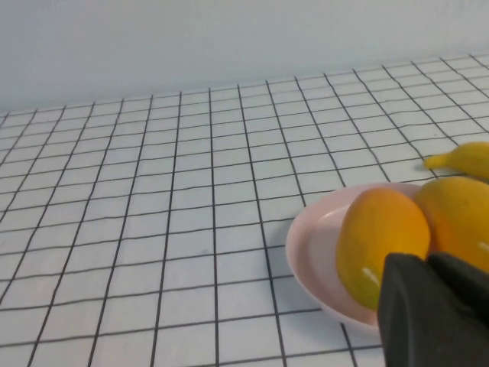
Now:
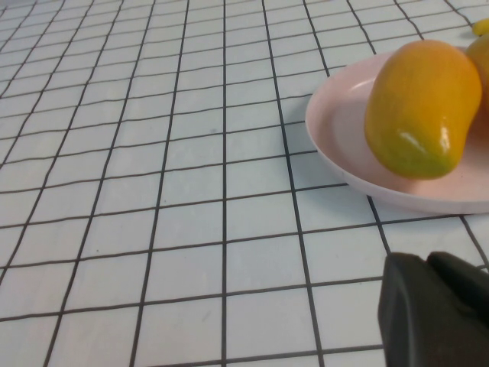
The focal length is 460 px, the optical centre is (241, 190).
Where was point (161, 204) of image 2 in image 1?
[160, 325]
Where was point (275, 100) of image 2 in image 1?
[258, 223]
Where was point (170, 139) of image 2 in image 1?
[166, 259]
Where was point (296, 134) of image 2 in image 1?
[277, 258]
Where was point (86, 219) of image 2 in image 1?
[92, 339]
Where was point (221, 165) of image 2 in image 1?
[212, 286]
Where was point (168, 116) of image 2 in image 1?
[164, 235]
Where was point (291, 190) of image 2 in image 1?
[275, 314]
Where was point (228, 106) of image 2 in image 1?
[217, 227]
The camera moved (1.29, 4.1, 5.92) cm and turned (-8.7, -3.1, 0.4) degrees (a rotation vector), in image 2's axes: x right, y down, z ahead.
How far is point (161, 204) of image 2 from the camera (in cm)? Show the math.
Same point in image 1: (160, 325)
Lens distortion: small
With the camera's turn undone = (160, 325) rotated by (8.7, 3.1, -0.4) degrees = (188, 252)
Disparity in y = 252 - 204 = 48 px
Pixels from centre = 252 - 190 = 62 px
Depth = (focal length * move down - pixels from centre * move ahead) / disparity = (460 * 4.1 - 62 * 5.92) / 48 = (1886 - 367.04) / 48 = 1518.96 / 48 = 31.6 cm
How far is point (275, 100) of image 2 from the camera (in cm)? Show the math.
Same point in image 1: (258, 223)
Lens distortion: small
With the camera's turn undone = (258, 223) rotated by (8.7, 3.1, -0.4) degrees = (283, 153)
Disparity in y = 153 - 100 = 53 px
Pixels from centre = 153 - 190 = -37 px
Depth = (focal length * move down - pixels from centre * move ahead) / disparity = (460 * 4.1 - (-37) * 5.92) / 53 = (1886 - (-219.04)) / 53 = 2105.04 / 53 = 39.7 cm
